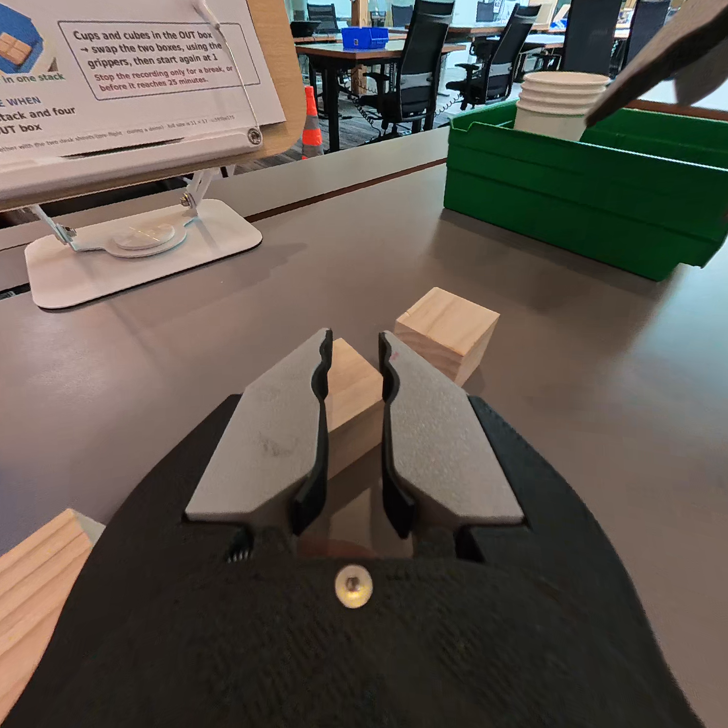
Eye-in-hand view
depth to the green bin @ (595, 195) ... 32.3 cm
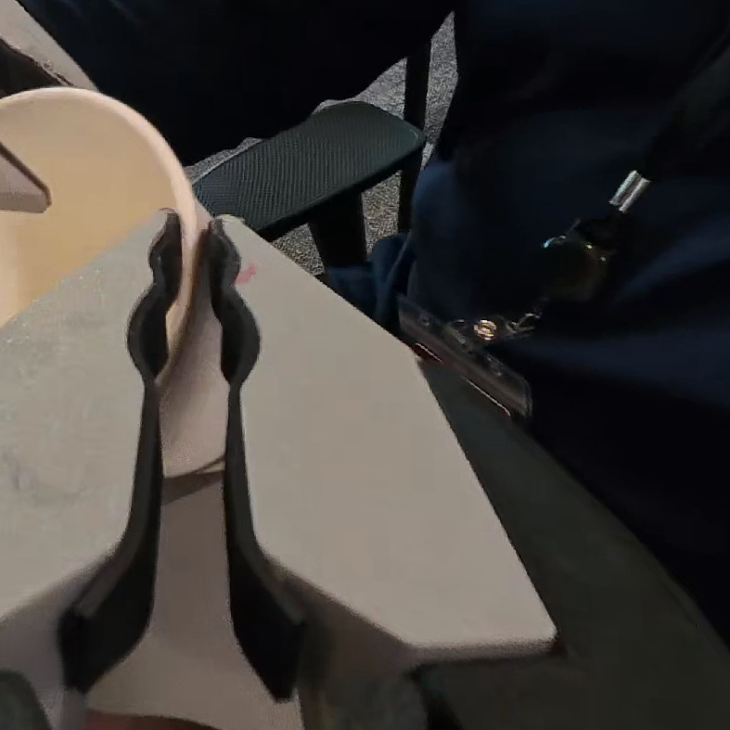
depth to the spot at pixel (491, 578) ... 7.6 cm
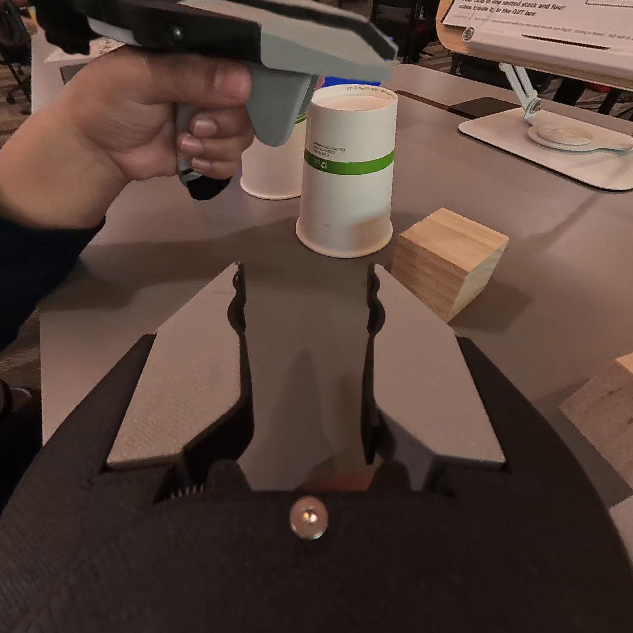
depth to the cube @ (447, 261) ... 19.5 cm
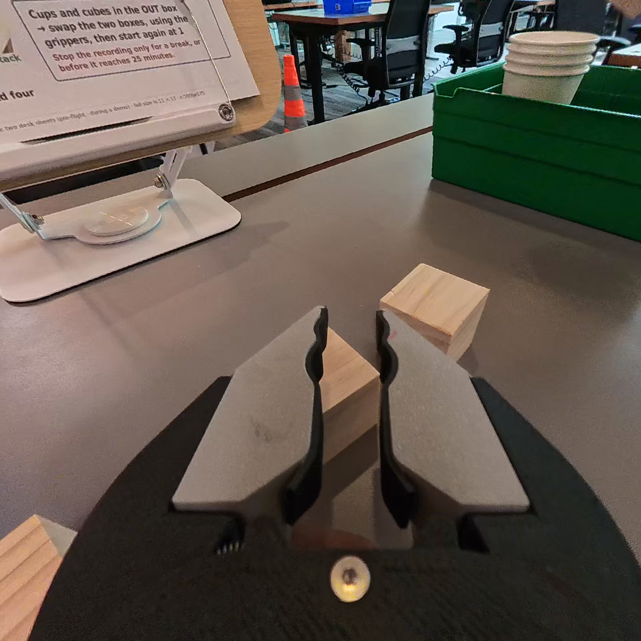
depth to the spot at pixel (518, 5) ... 335.9 cm
